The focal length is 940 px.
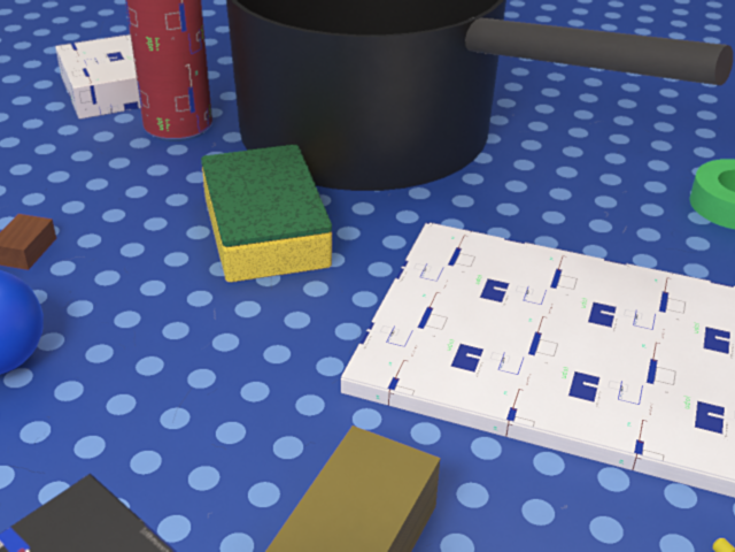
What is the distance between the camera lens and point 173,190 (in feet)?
2.16

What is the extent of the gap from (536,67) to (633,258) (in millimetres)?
283

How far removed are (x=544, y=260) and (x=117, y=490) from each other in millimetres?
287

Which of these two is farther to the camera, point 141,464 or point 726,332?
point 726,332

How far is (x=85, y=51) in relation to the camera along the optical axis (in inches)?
30.50

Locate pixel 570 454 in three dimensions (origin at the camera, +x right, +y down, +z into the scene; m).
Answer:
(0.100, 0.089, 0.468)

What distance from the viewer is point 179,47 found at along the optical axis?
66.6 centimetres

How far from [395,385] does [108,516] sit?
0.27m

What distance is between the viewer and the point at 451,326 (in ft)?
1.74

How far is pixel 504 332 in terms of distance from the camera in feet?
1.72

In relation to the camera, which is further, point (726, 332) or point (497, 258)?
point (497, 258)

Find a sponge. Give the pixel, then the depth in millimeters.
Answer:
(265, 213), 577 millimeters

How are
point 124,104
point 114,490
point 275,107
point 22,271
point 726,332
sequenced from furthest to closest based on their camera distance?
1. point 124,104
2. point 275,107
3. point 22,271
4. point 726,332
5. point 114,490

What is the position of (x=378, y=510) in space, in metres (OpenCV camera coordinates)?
(0.005, 0.099, 0.397)

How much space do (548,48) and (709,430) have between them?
0.25 metres

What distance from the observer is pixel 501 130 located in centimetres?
73.3

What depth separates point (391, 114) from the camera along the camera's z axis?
0.62 metres

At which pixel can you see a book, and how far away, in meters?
[595, 361], 0.507 meters

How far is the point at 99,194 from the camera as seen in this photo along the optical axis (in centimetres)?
65.1
